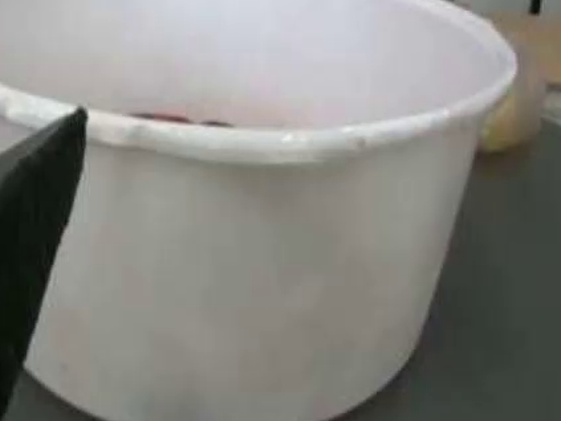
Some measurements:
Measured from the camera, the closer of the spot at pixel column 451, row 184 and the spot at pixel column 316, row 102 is the spot at pixel column 451, row 184.
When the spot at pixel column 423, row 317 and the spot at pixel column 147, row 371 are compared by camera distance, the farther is the spot at pixel column 423, row 317.
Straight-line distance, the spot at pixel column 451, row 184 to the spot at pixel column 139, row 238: 10.8 cm.
